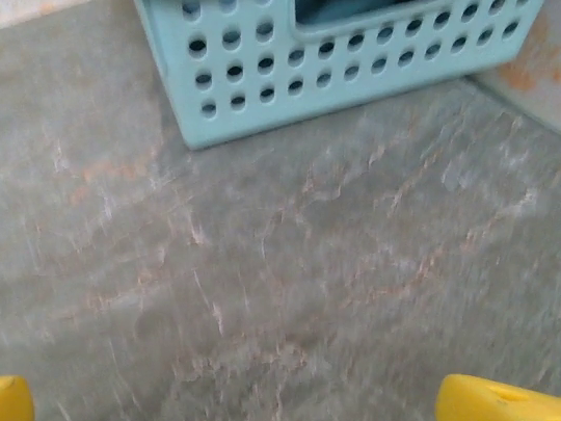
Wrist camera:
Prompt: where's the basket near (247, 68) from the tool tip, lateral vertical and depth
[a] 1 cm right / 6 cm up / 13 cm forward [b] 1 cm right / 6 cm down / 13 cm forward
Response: [a]

